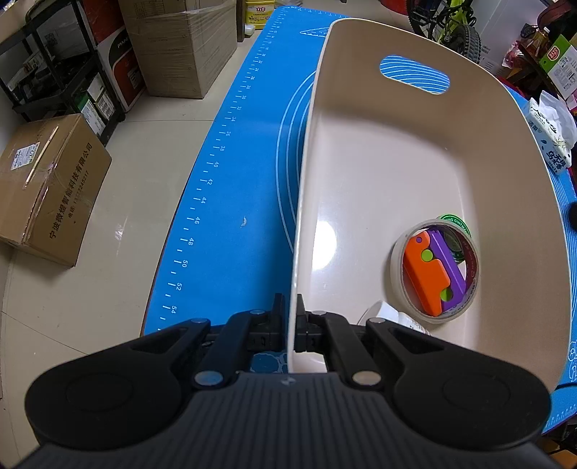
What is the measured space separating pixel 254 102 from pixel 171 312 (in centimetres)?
24.3

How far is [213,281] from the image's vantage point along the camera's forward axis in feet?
0.710

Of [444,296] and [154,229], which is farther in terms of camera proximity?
[154,229]

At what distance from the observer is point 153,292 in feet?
0.682

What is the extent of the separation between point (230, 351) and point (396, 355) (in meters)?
0.048

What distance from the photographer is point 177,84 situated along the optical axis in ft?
2.653

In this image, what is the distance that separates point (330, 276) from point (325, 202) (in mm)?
68

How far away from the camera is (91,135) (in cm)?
60.6

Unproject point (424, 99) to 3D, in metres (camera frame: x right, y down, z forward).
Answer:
(0.150, -0.153, 0.245)

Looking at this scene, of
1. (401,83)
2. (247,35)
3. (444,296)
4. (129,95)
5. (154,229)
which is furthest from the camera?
(247,35)

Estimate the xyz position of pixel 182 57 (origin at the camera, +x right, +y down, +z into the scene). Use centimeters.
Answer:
(-35.3, -59.0, 69.1)

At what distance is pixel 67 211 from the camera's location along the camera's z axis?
1.860 feet

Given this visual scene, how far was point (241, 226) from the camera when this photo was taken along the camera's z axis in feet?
0.770

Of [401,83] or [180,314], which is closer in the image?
[180,314]

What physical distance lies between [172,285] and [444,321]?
23.3 cm

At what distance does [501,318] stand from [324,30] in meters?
0.483

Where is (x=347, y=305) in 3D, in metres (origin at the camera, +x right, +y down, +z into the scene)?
(0.048, 0.056, 0.214)

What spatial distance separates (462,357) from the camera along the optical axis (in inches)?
2.39

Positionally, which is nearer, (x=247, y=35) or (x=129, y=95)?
(x=129, y=95)

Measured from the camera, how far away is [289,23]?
1.186 ft

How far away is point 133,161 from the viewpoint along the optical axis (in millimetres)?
764

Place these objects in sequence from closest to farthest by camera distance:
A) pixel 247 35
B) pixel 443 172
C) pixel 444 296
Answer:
pixel 444 296
pixel 443 172
pixel 247 35

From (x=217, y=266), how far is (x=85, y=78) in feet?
2.790
